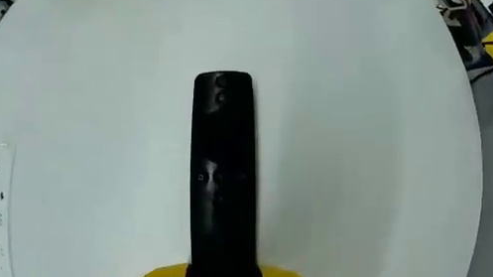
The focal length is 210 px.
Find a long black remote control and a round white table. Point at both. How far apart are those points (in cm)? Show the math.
Long black remote control: at (222, 183), depth ≈ 11.1 cm
Round white table: at (365, 124), depth ≈ 13.0 cm
Offset in the image plane ≈ 11.2 cm
Depth offset = 13.0 - 11.1 = 1.9 cm
Straight-line distance = sqrt(offset in the image plane^2 + depth offset^2) = sqrt(11.2^2 + 1.9^2) = 11.4 cm
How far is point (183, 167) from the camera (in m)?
0.132
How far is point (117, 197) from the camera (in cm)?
13.2
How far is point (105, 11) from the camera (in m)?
0.159
